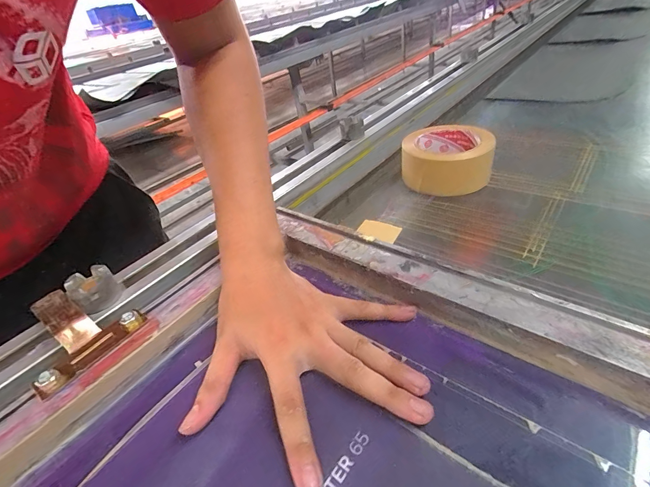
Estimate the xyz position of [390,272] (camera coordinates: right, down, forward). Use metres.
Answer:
(0.056, 0.025, 0.293)

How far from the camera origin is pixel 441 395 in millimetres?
229

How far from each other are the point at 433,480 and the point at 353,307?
126mm

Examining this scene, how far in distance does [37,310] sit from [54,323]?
27 millimetres

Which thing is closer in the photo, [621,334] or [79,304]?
[621,334]

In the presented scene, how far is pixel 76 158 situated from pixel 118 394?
23.1 cm

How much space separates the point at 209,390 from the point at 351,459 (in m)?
0.105

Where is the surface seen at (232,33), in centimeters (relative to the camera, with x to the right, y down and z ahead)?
(-8.9, -20.3, 32.9)

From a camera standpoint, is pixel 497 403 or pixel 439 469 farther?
pixel 497 403

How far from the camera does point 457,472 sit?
193 mm

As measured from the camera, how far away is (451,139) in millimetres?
465

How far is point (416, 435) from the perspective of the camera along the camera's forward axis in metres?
0.210

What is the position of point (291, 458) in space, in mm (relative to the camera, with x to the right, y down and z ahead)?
(-20, 128, 202)

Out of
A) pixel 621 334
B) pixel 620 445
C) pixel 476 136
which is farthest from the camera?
pixel 476 136

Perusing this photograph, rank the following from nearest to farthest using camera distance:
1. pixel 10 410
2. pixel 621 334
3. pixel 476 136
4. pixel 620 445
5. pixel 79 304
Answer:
pixel 620 445 < pixel 621 334 < pixel 10 410 < pixel 79 304 < pixel 476 136

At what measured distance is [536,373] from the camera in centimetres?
23.0

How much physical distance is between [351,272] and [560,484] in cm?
19.7

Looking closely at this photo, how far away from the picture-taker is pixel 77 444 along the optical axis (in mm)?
239

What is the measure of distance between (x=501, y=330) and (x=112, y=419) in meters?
0.289

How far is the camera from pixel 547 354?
8.93 inches

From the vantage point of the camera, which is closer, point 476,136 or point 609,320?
point 609,320

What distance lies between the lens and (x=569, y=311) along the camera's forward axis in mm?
236

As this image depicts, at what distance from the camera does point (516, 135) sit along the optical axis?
0.550 m
